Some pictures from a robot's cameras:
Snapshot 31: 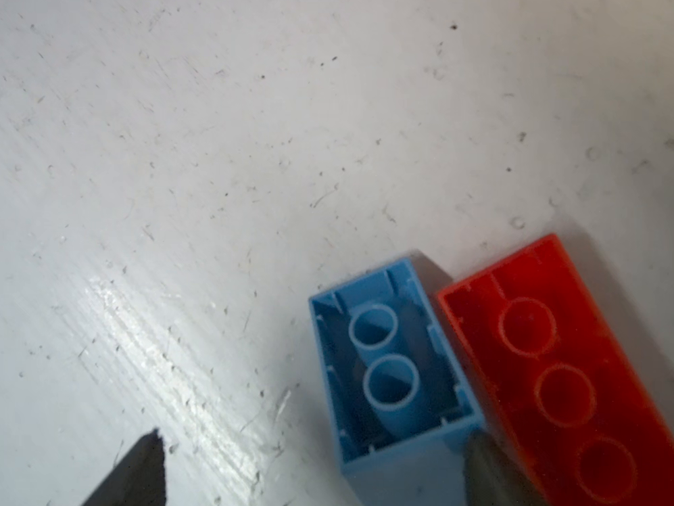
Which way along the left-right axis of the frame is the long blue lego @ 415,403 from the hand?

Right.

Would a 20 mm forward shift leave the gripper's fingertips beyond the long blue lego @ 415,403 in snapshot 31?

Yes.

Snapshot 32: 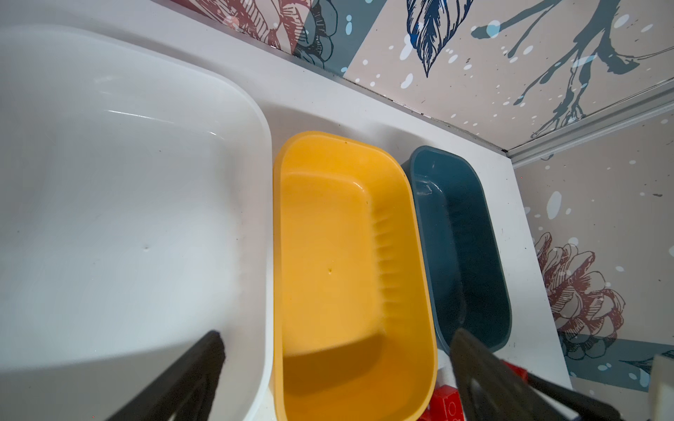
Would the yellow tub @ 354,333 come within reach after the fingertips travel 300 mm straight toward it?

Yes.

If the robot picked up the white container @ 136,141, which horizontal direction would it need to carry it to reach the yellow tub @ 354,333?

Right.

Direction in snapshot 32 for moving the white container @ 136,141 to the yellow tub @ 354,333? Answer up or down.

Down.

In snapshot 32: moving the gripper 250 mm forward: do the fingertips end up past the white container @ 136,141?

Yes.

